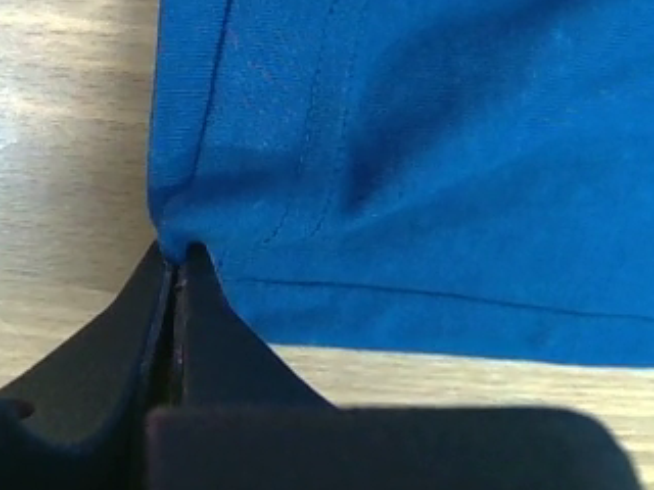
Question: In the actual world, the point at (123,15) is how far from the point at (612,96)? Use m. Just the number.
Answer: 0.097

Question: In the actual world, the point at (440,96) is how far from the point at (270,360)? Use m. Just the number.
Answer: 0.081

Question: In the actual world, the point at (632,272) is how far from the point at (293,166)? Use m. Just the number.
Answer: 0.079

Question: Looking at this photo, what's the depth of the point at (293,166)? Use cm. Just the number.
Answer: 15.6

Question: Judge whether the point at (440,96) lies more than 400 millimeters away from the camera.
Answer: No

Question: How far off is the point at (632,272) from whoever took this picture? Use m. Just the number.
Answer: 0.184

